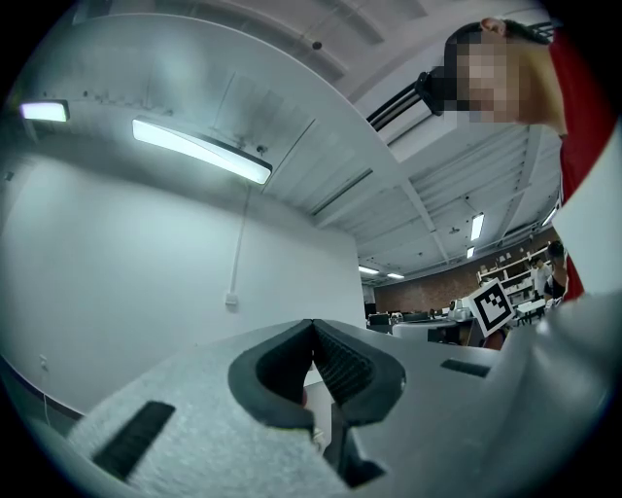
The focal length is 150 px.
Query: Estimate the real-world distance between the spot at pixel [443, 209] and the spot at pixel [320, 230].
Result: ~2.27m
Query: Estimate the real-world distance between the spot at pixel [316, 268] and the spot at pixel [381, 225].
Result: ~1.61m
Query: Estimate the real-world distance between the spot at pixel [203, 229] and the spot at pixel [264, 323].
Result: ~1.05m
